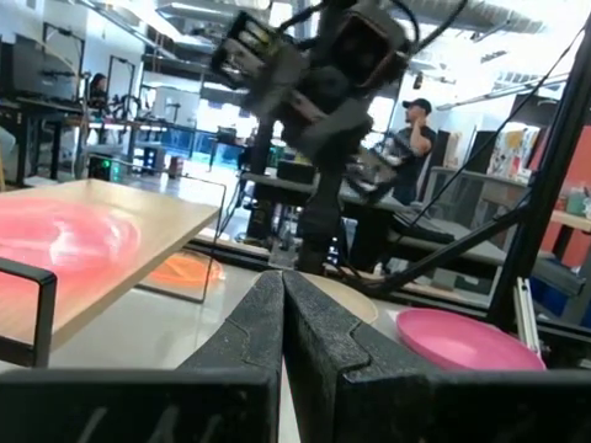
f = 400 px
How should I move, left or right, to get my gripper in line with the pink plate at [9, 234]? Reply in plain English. With the gripper as reference, the pink plate at [9, 234] sits to the left.
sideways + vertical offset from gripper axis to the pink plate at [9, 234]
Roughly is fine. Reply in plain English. Aligning the claw with the pink plate at [9, 234] in the gripper's own frame takes 19 centimetres left and 5 centimetres down.
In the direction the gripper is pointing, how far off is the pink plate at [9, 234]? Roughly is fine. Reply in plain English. Projected onto the approach axis, the distance from the fingertips to the pink plate at [9, 234] comes to 18 centimetres.
